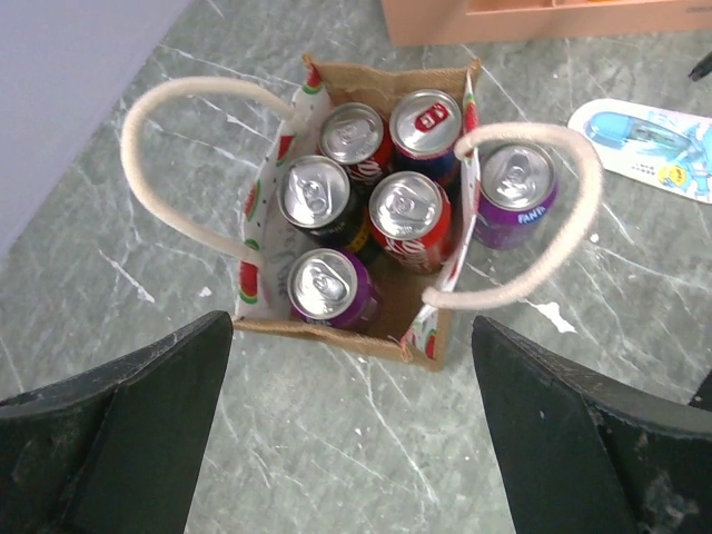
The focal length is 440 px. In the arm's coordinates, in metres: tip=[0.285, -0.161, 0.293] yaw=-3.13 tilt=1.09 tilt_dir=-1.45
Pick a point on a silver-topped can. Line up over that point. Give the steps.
Silver-topped can: pixel (426, 119)
Where the gripper would land: (403, 342)
Error right in the image ≈ 0.018 m
Error up in the image ≈ 0.161 m
Image right, in the arm's axes = (cos(yaw), sin(yaw)) = (cos(-3.13), sin(-3.13)) = (-1.000, -0.012)
Image up, in the arm's axes = (-sin(yaw), cos(yaw)) = (0.012, -1.000)
Move = error right * image right + error up * image up = 0.018 * (-1.000, -0.012) + 0.161 * (0.012, -1.000) = (-0.016, -0.161) m
Goal = tip + move = (0.285, -0.161) + (-0.016, -0.161) = (0.269, -0.322) m
Distance to move = sqrt((-0.016)^2 + (-0.161)^2) = 0.162 m
Lined up already (within 0.02 m)? 0.162 >= 0.02, so no
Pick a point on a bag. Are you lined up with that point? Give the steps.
Bag: pixel (412, 330)
Where the gripper would land: (403, 342)
Error right in the image ≈ 0.005 m
Error up in the image ≈ 0.008 m
Image right, in the arm's axes = (cos(yaw), sin(yaw)) = (cos(-3.13), sin(-3.13)) = (-1.000, -0.012)
Image up, in the arm's axes = (-sin(yaw), cos(yaw)) = (0.012, -1.000)
Move = error right * image right + error up * image up = 0.005 * (-1.000, -0.012) + 0.008 * (0.012, -1.000) = (-0.005, -0.008) m
Goal = tip + move = (0.285, -0.161) + (-0.005, -0.008) = (0.280, -0.169) m
Distance to move = sqrt((-0.005)^2 + (-0.008)^2) = 0.009 m
Lined up (within 0.02 m)? 0.009 < 0.02, so yes
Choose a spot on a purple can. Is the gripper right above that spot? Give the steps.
Purple can: pixel (520, 186)
Where the gripper would land: (403, 342)
Error right in the image ≈ 0.081 m
Error up in the image ≈ 0.113 m
Image right, in the arm's axes = (cos(yaw), sin(yaw)) = (cos(-3.13), sin(-3.13)) = (-1.000, -0.012)
Image up, in the arm's axes = (-sin(yaw), cos(yaw)) = (0.012, -1.000)
Move = error right * image right + error up * image up = 0.081 * (-1.000, -0.012) + 0.113 * (0.012, -1.000) = (-0.080, -0.114) m
Goal = tip + move = (0.285, -0.161) + (-0.080, -0.114) = (0.205, -0.275) m
Distance to move = sqrt((-0.080)^2 + (-0.114)^2) = 0.139 m
Lined up (within 0.02 m)? 0.139 >= 0.02, so no
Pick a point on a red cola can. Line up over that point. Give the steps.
Red cola can: pixel (408, 206)
Where the gripper would land: (403, 342)
Error right in the image ≈ 0.002 m
Error up in the image ≈ 0.103 m
Image right, in the arm's axes = (cos(yaw), sin(yaw)) = (cos(-3.13), sin(-3.13)) = (-1.000, -0.012)
Image up, in the arm's axes = (-sin(yaw), cos(yaw)) = (0.012, -1.000)
Move = error right * image right + error up * image up = 0.002 * (-1.000, -0.012) + 0.103 * (0.012, -1.000) = (-0.001, -0.103) m
Goal = tip + move = (0.285, -0.161) + (-0.001, -0.103) = (0.284, -0.264) m
Distance to move = sqrt((-0.001)^2 + (-0.103)^2) = 0.103 m
Lined up already (within 0.02 m)? 0.103 >= 0.02, so no
